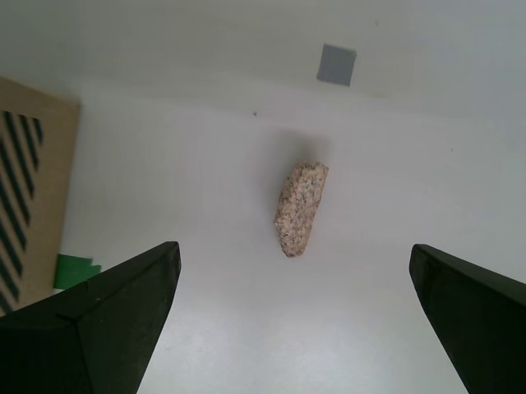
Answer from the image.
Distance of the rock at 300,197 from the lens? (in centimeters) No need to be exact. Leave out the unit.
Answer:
20
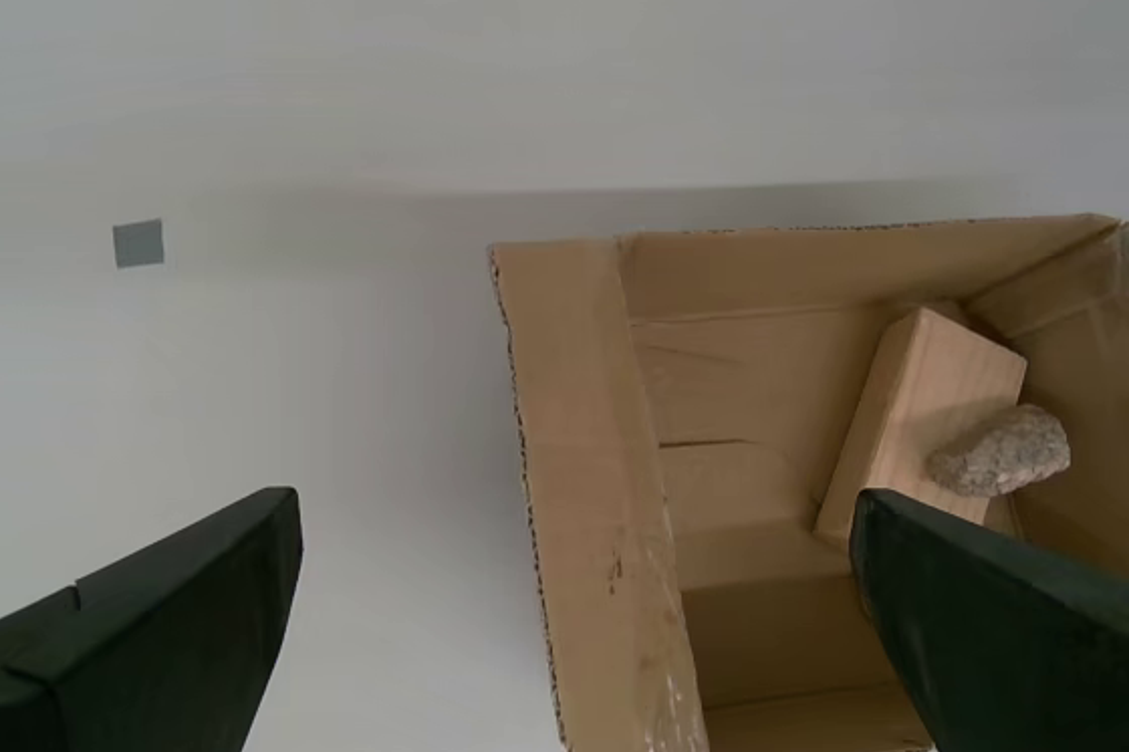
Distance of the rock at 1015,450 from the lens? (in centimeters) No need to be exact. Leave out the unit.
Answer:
34
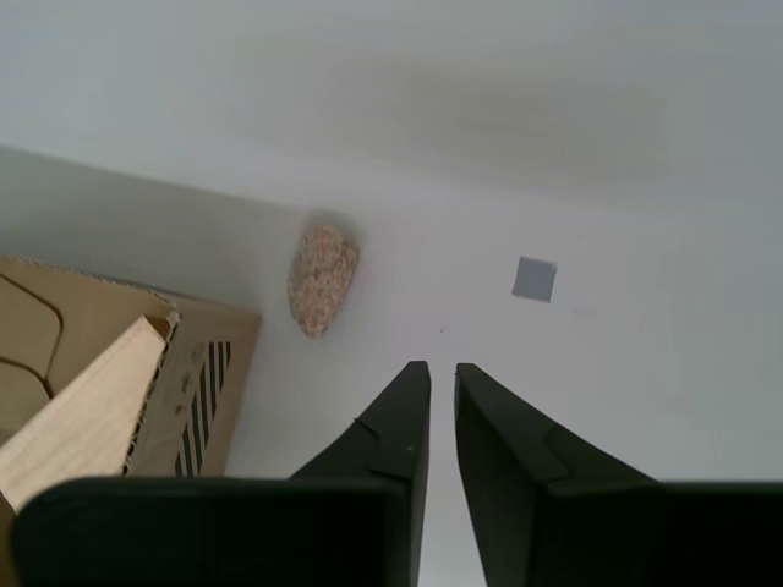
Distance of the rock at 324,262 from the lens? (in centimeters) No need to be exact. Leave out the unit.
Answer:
30
